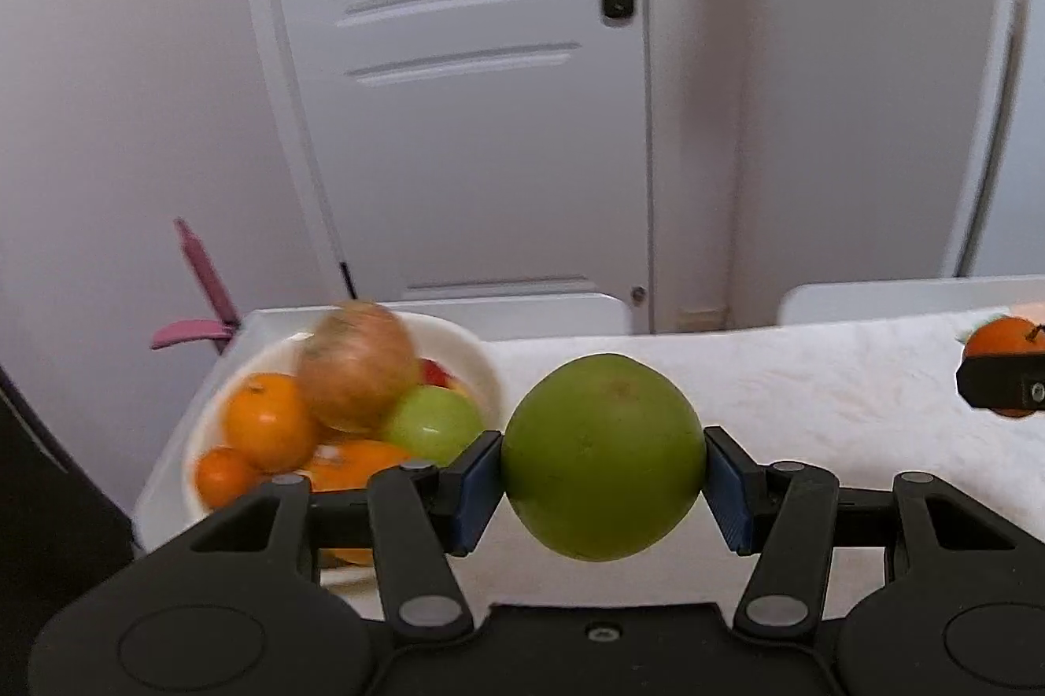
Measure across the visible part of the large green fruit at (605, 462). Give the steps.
Real size ~ 4.4 cm
Edges: (532, 389), (671, 528)
Apparent size = sqrt((671 - 532)**2 + (528 - 389)**2) = 197 px
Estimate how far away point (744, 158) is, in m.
1.157
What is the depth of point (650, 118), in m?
1.166
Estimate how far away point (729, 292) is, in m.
1.427
